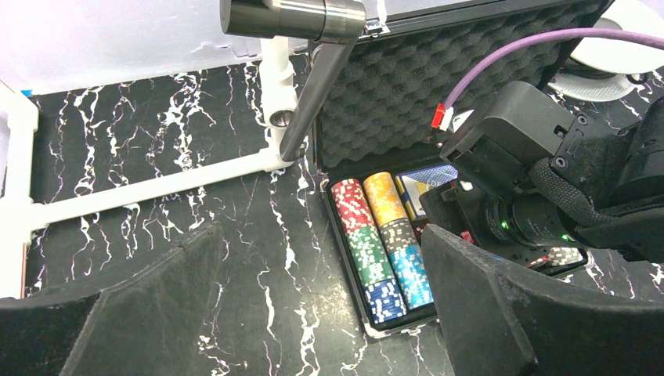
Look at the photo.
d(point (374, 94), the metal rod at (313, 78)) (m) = 0.108
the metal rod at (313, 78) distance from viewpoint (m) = 0.268
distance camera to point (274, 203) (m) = 0.474
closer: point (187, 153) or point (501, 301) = point (501, 301)
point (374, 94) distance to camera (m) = 0.356
